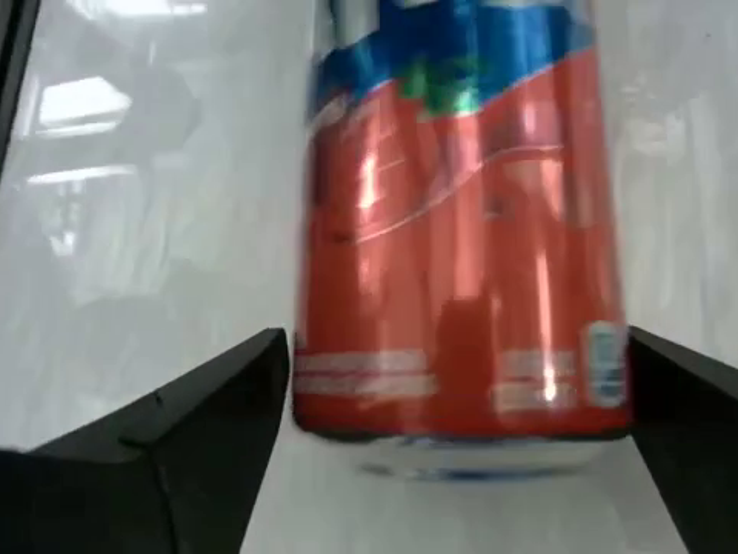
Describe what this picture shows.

A shiny, mostly red drink can with blue near the top sits between two black gripper fingers over a pale, glossy surface.

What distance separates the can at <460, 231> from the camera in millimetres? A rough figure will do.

77

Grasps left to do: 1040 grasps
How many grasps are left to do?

There are 1040 grasps left to do.

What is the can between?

Two black gripper fingers

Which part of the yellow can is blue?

The can is red, not yellow; the blue is near its top.

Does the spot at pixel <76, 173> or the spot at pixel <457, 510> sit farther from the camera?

spot at pixel <76, 173>

